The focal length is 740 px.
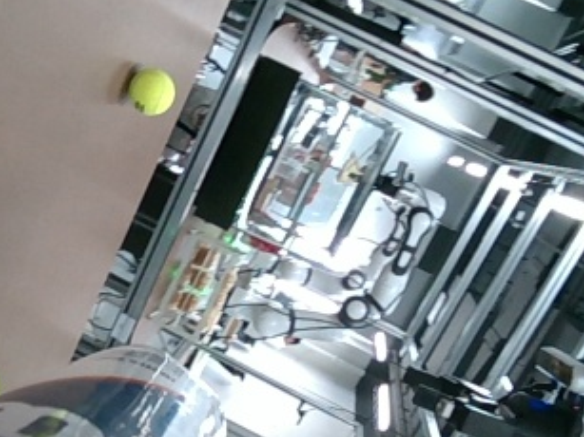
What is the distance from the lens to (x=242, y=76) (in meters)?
1.98

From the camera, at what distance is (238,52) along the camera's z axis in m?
1.96

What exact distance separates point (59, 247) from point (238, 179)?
1.00 meters

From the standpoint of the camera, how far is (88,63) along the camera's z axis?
0.90 metres

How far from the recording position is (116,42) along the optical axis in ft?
3.15

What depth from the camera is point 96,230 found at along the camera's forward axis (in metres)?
1.26

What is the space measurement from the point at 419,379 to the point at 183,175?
4.330 feet

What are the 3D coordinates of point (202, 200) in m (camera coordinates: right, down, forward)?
(-0.260, -0.050, 2.125)

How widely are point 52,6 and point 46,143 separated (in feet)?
0.64

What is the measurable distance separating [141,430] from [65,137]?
0.84m

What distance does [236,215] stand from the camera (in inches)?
82.42

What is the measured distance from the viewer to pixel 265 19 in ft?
6.37

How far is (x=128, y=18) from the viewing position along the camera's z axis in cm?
96.1

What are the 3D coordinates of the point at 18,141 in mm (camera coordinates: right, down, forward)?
(-301, -85, 796)

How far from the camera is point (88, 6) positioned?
2.706ft

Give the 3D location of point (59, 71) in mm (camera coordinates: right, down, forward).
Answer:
(-261, -165, 824)
